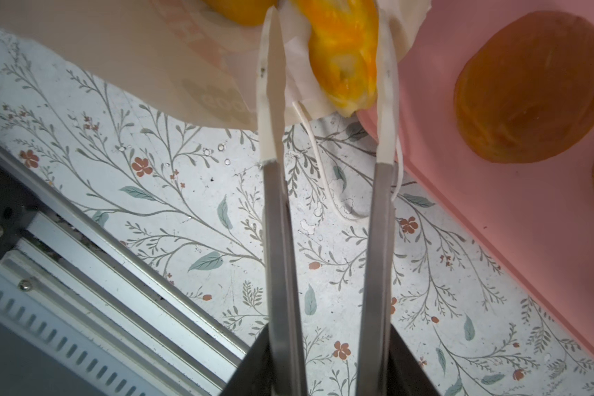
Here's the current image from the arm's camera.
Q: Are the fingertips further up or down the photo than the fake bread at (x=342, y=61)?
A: Down
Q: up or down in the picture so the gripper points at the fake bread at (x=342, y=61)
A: up
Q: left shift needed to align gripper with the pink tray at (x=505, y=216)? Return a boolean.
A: False
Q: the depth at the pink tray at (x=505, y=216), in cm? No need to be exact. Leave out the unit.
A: 20
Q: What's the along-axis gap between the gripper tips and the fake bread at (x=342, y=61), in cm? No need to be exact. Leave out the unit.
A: 10
